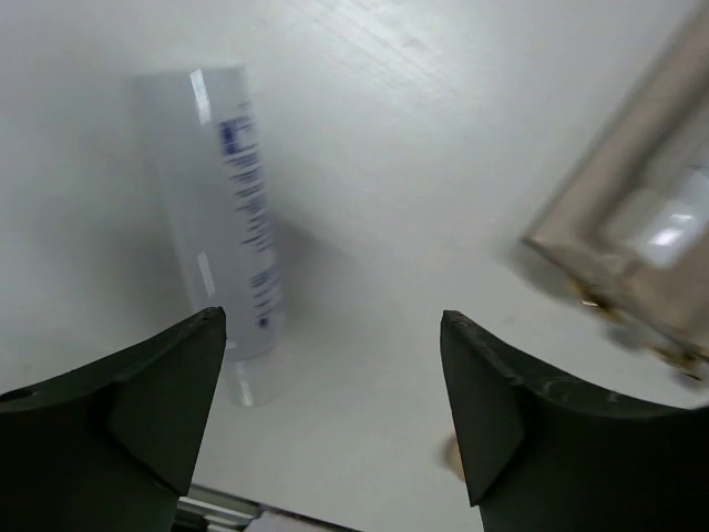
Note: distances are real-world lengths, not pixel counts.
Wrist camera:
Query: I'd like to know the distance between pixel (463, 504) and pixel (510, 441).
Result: 30.2 cm.
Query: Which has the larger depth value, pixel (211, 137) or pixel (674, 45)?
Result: Pixel (674, 45).
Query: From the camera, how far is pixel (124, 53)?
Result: 18.5 cm.
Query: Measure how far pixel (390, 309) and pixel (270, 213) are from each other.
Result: 9.0 cm.
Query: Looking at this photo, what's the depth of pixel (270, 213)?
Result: 22.3 cm.
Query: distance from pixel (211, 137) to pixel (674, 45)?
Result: 23.3 cm.
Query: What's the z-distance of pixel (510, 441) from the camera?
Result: 8.5 cm.
